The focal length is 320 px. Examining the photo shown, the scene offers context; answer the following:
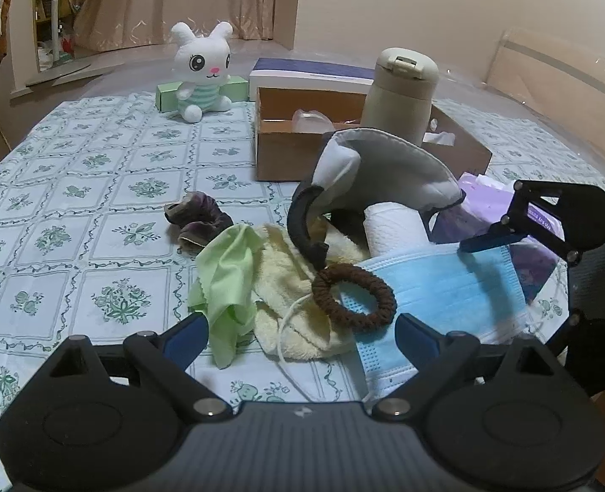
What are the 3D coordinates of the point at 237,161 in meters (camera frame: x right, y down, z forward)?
(-0.087, -0.113, 0.407)

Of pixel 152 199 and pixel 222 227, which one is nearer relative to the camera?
pixel 222 227

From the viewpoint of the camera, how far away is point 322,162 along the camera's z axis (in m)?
0.208

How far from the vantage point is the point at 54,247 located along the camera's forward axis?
24.6 cm

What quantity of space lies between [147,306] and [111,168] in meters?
0.252

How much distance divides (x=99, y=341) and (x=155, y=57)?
1.523m

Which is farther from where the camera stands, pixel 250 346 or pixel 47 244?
pixel 47 244

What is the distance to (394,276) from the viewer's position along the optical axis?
20.8cm

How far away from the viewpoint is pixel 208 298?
175 millimetres

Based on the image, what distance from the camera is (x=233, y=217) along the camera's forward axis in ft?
1.040

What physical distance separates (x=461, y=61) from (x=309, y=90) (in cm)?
151.2

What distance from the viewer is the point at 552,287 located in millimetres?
275

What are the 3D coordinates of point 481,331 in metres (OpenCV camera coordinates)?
(0.130, 0.063, 0.195)

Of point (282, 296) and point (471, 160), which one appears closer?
point (282, 296)

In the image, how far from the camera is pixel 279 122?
0.524 m

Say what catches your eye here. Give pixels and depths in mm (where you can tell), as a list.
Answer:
- green cloth (227, 277): 178 mm
- flowered tablecloth (100, 209): 298 mm
- blue face mask (446, 302): 203 mm
- white plush bunny (203, 70): 460 mm
- purple pack (480, 192): 277 mm
- brown hair tie (353, 298)

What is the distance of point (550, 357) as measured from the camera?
0.065m

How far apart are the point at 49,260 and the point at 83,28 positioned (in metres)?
2.178
